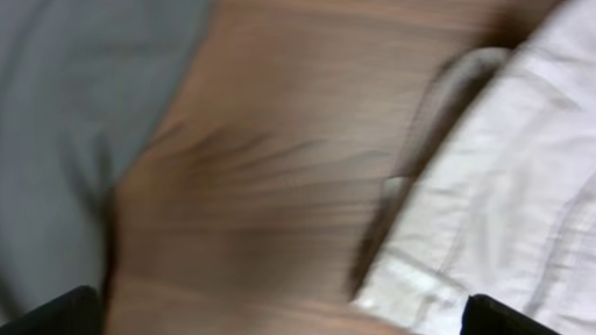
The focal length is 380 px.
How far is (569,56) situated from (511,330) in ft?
0.732

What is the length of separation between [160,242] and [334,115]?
160 mm

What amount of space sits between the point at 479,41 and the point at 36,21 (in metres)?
0.301

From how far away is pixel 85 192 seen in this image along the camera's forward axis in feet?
0.801

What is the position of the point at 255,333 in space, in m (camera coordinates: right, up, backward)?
(-0.032, -0.126, -0.283)

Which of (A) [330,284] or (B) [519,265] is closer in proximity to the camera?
(B) [519,265]

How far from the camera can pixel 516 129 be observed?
24.2 cm

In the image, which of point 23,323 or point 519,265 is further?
point 519,265

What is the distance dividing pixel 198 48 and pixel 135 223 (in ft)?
0.451

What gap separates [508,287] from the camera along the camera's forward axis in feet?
0.806

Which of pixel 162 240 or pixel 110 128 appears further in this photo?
pixel 162 240

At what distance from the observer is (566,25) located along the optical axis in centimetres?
23.2

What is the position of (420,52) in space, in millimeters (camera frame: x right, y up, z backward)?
(87, 81, -271)

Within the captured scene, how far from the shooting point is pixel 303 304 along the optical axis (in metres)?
0.282

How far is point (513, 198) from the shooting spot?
0.819ft

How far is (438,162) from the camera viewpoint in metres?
0.243

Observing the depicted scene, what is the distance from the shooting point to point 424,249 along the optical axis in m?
0.245

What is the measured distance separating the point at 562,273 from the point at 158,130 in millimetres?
291

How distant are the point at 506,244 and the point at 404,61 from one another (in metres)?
0.142

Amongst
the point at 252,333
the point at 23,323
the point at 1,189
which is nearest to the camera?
the point at 23,323

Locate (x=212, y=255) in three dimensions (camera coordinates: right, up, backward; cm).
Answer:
(-6.4, -6.6, -27.9)

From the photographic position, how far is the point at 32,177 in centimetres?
23.9

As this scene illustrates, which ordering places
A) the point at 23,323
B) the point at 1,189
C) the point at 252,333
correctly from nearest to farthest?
the point at 23,323 → the point at 1,189 → the point at 252,333
